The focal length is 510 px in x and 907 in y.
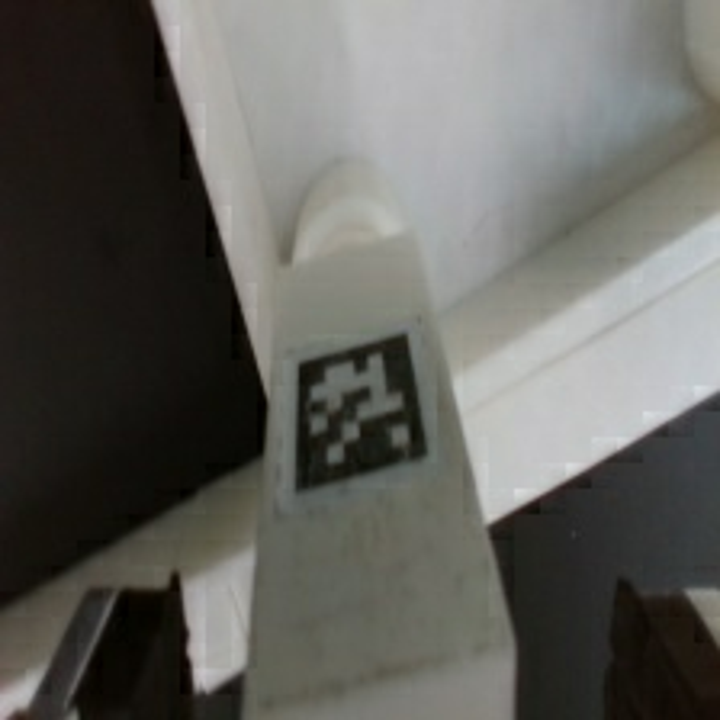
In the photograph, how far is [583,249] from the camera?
0.140m

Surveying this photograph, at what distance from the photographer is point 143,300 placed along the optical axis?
0.496 ft

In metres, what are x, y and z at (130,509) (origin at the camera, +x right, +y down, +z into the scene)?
(-0.077, 0.028, 0.166)

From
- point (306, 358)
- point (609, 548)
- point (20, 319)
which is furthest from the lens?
point (609, 548)

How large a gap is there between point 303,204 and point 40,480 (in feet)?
0.328

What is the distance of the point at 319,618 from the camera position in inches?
2.49

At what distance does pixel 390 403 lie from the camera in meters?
0.083

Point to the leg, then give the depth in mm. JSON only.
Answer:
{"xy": [361, 483], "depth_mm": 74}

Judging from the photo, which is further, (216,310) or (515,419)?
(216,310)

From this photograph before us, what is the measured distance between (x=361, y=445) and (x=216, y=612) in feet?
0.264

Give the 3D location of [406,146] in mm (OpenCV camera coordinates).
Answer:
(12, -33, 142)

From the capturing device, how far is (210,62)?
0.393 ft

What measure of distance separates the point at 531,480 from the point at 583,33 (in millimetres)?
69

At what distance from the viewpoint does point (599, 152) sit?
0.475ft

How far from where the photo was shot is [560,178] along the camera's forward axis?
14.6cm

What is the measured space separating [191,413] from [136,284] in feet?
0.089

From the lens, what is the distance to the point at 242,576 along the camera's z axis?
5.47 inches

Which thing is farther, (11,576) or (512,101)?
(11,576)
